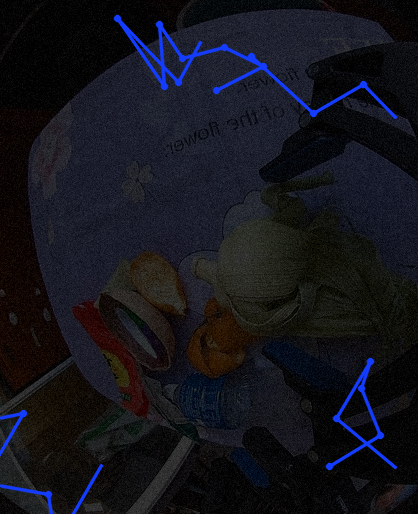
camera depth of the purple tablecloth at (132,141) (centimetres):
17
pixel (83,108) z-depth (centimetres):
18
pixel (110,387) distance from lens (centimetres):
33
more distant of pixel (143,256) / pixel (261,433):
pixel (143,256)
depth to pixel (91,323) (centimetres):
24
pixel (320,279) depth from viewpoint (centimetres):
11
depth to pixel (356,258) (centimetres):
11
